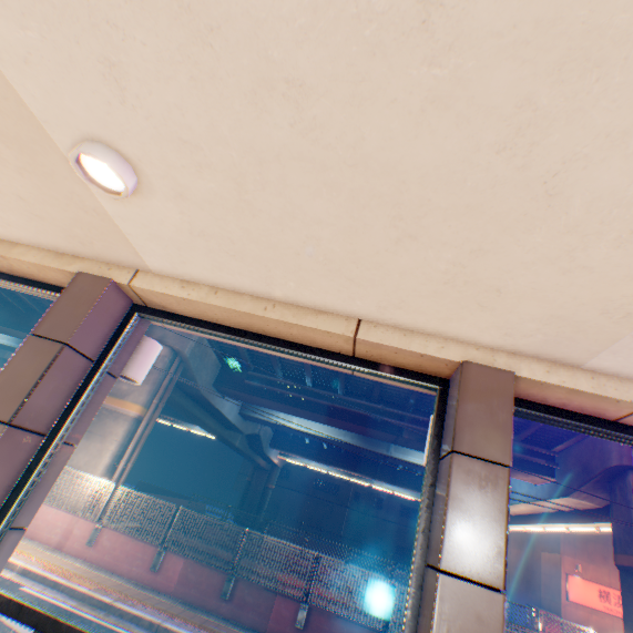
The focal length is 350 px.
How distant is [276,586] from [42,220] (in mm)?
11406

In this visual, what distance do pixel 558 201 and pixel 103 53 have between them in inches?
69.7

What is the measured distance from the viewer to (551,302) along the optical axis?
1740 mm

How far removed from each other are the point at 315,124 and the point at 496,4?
63 cm

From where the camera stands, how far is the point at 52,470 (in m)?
2.55

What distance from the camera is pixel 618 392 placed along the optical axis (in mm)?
2043

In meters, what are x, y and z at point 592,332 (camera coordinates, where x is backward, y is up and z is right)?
(-1.83, -0.08, 1.46)

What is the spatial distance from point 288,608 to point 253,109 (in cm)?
1256

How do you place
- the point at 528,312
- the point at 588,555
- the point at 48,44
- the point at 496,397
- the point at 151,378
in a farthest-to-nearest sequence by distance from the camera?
the point at 588,555 > the point at 151,378 > the point at 496,397 > the point at 528,312 > the point at 48,44

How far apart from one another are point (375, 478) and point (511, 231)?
117ft

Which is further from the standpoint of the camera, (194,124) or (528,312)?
(528,312)

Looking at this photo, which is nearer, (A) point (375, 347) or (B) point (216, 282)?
(A) point (375, 347)

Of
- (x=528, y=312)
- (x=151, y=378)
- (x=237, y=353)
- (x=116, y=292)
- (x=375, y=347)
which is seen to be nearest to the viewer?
(x=528, y=312)

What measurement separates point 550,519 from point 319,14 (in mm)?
24045

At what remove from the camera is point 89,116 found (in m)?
1.65

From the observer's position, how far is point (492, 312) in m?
1.94

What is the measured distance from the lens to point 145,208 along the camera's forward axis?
2.10 m

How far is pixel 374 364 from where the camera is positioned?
2.54 metres

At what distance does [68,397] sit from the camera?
8.36ft

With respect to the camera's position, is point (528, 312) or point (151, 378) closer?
point (528, 312)

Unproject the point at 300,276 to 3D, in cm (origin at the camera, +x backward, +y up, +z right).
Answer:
(-221, 24, -9)

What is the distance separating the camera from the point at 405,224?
1612mm

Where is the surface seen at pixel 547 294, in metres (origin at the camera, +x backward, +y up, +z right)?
(-1.71, 0.11, 1.13)
